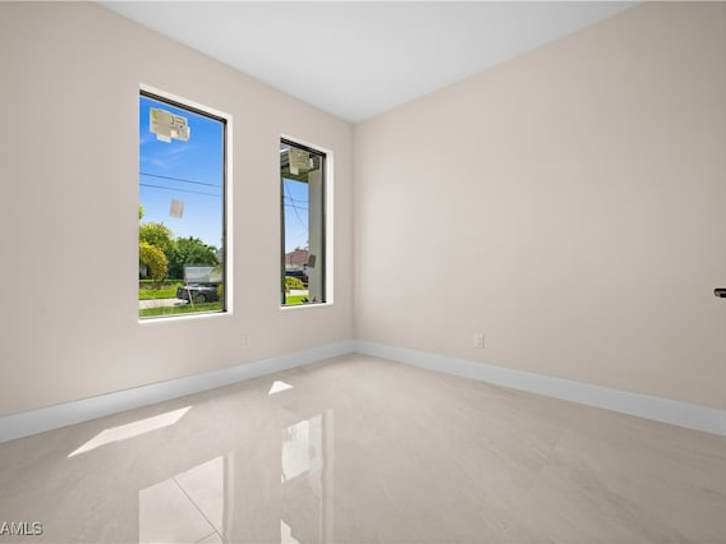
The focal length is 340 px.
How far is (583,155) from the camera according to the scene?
2.67m

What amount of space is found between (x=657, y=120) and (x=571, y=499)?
2.51 metres

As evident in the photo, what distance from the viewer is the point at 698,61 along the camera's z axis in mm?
2220

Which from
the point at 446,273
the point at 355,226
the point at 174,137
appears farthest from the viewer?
the point at 355,226

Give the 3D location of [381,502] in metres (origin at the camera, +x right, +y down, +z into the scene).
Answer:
(0.08, 1.02, 1.51)

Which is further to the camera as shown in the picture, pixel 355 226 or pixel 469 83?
pixel 355 226

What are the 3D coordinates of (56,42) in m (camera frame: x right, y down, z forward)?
(-2.03, -1.52, 2.25)

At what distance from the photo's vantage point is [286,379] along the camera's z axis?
10.5 ft

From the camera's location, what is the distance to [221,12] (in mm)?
2498

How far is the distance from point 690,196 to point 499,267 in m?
1.35

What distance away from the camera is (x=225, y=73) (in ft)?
10.2

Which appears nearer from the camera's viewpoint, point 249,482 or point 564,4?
point 249,482

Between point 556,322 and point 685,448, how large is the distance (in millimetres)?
1066

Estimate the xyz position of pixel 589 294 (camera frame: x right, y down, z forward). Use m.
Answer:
(1.77, 0.17, 2.65)

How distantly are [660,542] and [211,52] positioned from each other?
4.17m

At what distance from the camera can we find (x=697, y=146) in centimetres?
224

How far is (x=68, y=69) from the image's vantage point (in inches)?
90.3

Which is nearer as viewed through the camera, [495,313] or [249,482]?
[249,482]

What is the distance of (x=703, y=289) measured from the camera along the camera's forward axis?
7.28 ft

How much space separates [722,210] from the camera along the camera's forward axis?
2158mm

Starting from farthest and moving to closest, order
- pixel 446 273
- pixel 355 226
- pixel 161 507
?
pixel 355 226, pixel 446 273, pixel 161 507

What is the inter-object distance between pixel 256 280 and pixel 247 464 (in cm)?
185

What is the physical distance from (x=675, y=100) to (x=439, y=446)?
2.77m
